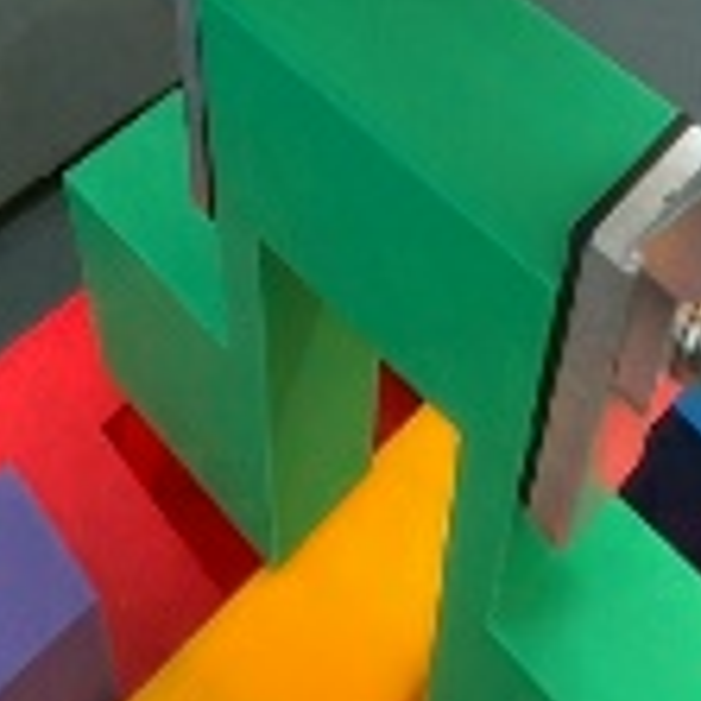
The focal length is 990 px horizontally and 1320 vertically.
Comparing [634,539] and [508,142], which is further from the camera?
[634,539]

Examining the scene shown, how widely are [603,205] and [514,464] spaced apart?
0.092 ft

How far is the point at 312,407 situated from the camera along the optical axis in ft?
0.630

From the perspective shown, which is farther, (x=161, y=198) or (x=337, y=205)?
(x=161, y=198)

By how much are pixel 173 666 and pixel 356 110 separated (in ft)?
0.336

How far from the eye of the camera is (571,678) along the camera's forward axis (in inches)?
5.85

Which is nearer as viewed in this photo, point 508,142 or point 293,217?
point 508,142

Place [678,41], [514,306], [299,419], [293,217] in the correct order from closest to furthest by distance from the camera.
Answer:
[514,306], [293,217], [299,419], [678,41]

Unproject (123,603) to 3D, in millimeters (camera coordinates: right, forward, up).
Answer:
(-54, 230, -45)

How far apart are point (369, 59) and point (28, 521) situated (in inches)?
3.60

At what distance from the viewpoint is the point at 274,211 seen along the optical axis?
0.150 meters

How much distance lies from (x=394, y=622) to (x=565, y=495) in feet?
0.270

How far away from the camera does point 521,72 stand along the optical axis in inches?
5.20

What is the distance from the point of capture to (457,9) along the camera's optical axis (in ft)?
0.455

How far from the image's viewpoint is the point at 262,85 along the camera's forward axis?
0.457 ft

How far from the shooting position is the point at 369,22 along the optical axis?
137 mm

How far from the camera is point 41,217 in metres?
0.368

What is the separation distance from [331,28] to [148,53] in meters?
0.271

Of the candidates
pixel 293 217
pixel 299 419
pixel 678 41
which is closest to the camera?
pixel 293 217

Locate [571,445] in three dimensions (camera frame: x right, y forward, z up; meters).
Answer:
(0.027, 0.122, -0.009)

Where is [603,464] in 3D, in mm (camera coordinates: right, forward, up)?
(31, 123, -11)

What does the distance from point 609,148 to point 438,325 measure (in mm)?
26

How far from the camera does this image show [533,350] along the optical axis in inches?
4.65
